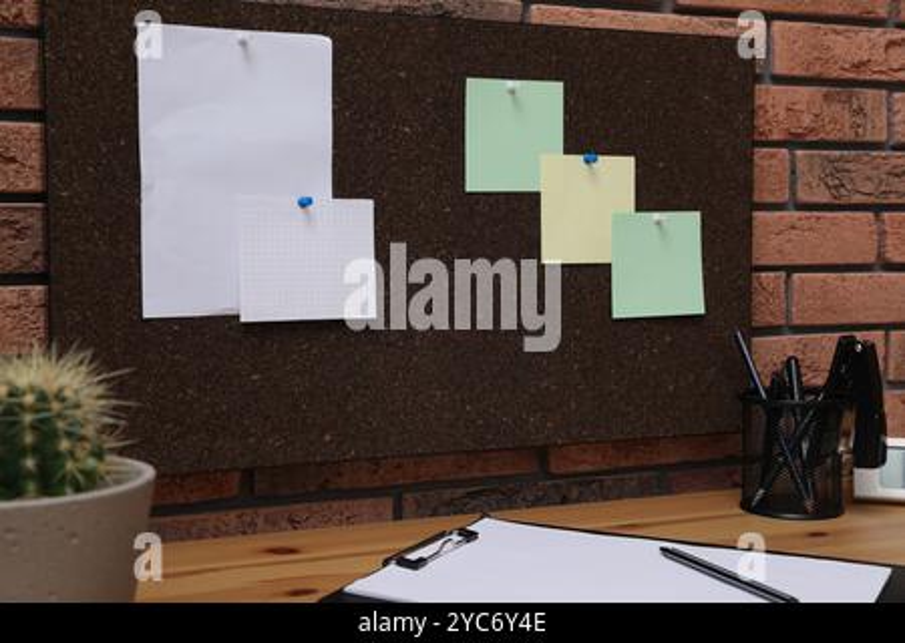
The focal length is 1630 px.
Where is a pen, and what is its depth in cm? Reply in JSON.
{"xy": [727, 575], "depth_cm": 100.1}
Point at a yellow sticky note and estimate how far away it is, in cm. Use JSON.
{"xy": [584, 205], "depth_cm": 122.6}
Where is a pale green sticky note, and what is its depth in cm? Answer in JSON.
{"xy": [509, 133], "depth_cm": 120.1}
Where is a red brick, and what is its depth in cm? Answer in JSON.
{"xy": [393, 471], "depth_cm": 120.8}
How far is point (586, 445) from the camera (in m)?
1.263
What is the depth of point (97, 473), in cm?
90.6
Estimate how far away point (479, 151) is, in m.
1.195
